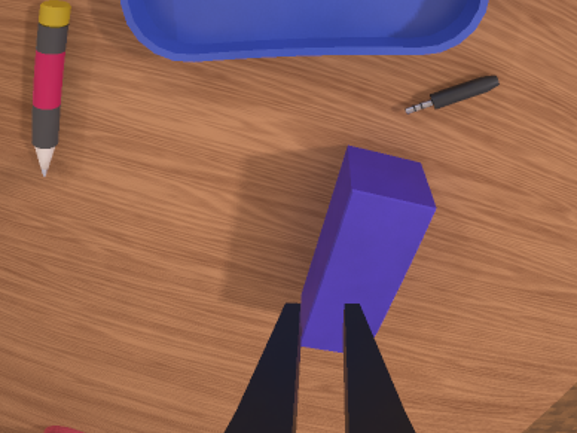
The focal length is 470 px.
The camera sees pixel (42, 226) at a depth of 279 millimetres.
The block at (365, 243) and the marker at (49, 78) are 173 millimetres apart.
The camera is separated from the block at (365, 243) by 214 millimetres.
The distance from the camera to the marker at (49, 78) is 207 millimetres.
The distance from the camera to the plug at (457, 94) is 206 millimetres.
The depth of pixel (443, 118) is 221 millimetres.
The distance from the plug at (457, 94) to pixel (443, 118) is 18 millimetres.
